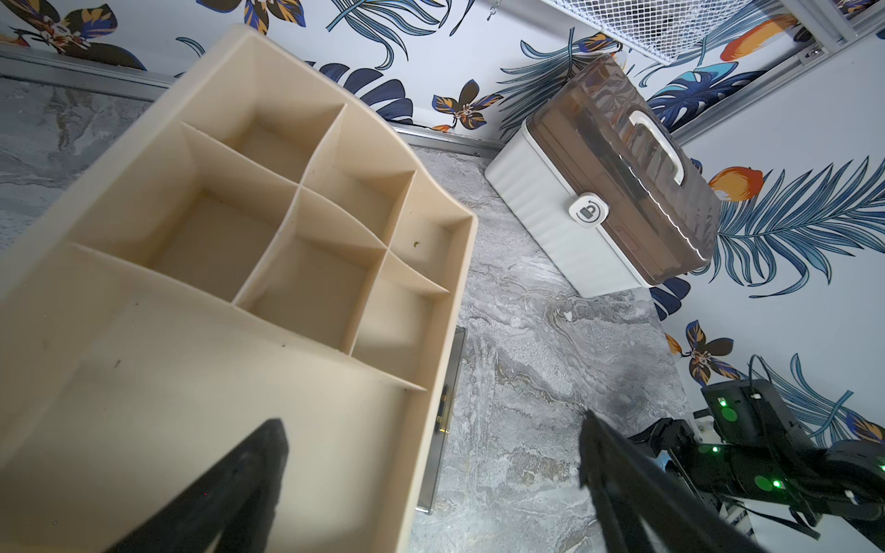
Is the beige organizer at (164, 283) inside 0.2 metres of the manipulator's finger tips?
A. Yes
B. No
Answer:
A.
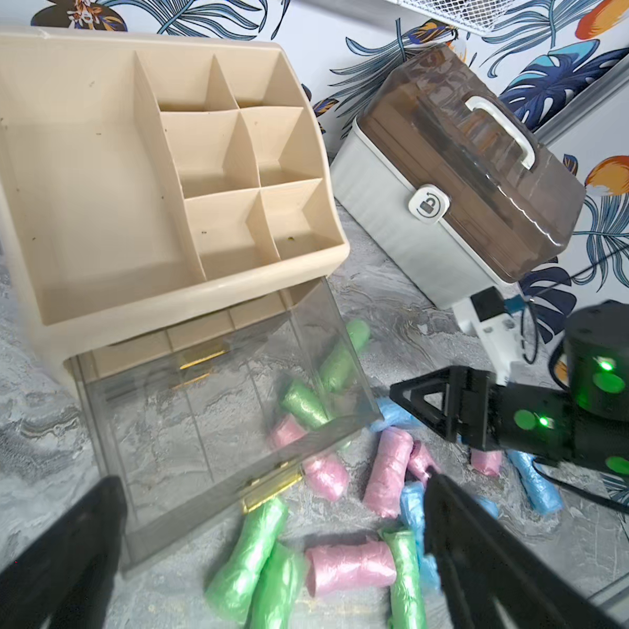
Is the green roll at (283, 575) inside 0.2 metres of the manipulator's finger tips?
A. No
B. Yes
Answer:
A.
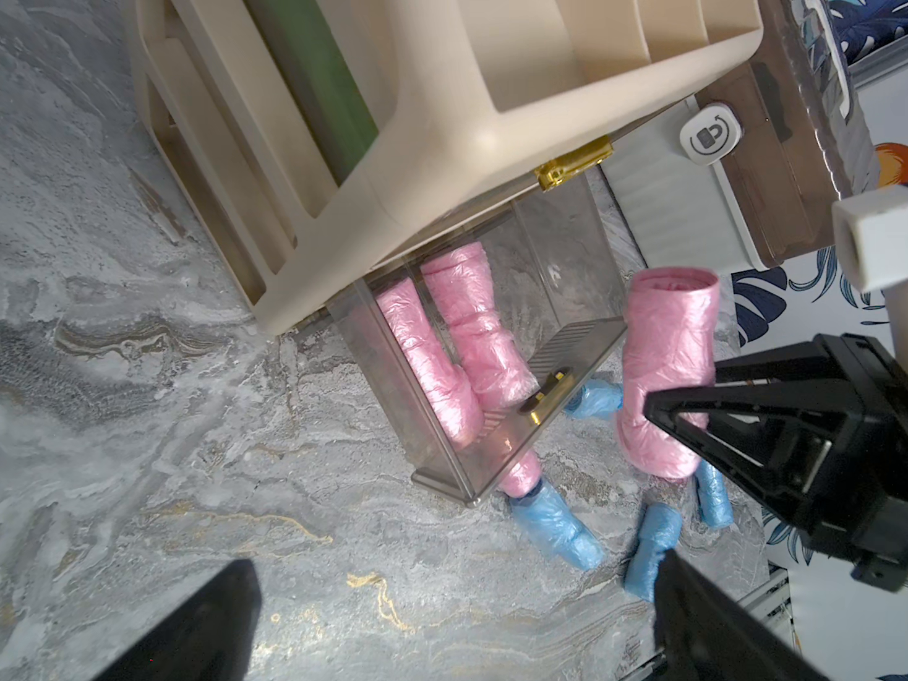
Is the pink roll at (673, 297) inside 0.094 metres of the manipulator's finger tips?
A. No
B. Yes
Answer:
A.
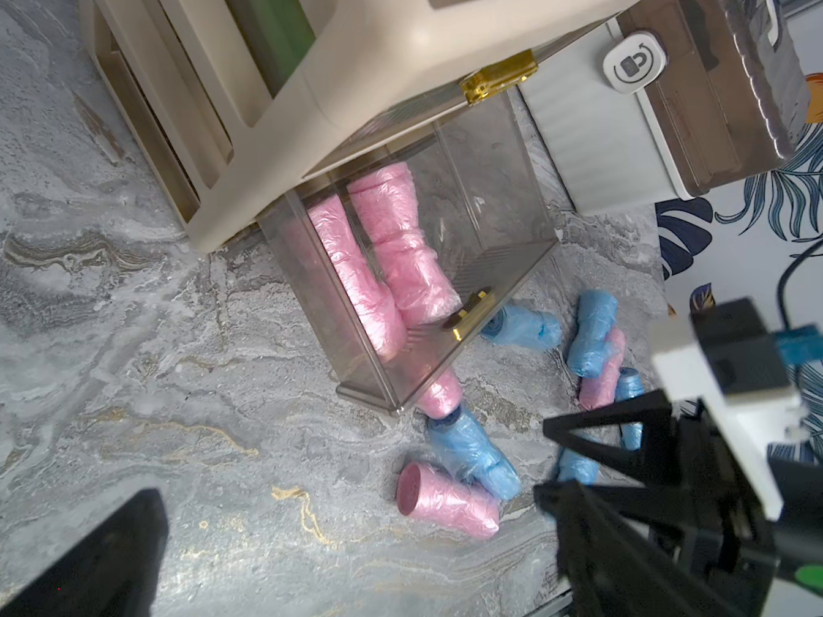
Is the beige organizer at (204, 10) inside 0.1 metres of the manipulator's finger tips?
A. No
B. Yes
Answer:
A.
